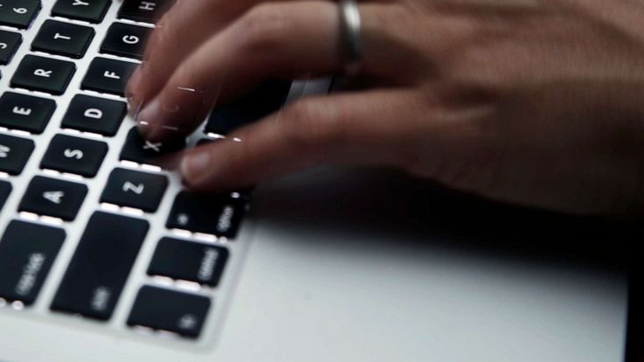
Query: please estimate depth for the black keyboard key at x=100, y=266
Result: Roughly 36.9 cm
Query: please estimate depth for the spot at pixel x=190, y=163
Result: Roughly 38.5 cm
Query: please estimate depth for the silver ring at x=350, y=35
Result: Roughly 37.3 cm
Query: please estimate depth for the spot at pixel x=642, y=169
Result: Roughly 36.8 cm
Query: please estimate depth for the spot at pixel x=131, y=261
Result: Roughly 37.1 cm
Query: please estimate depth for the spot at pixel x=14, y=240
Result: Roughly 37.6 cm
